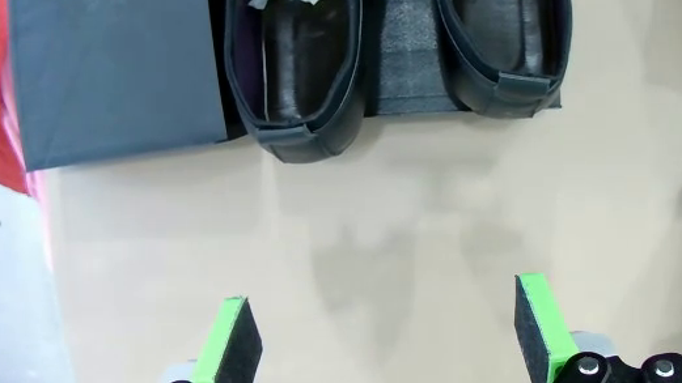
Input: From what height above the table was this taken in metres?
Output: 0.364 m
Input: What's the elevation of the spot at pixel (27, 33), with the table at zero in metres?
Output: 0.092 m
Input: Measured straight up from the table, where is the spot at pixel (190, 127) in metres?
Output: 0.066 m
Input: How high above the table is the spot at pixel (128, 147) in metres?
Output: 0.064 m
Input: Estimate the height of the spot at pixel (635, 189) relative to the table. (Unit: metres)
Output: 0.000 m
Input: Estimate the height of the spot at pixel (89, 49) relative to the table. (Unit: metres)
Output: 0.084 m
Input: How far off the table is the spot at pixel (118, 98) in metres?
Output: 0.073 m
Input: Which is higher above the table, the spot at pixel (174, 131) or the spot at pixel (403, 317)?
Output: the spot at pixel (174, 131)
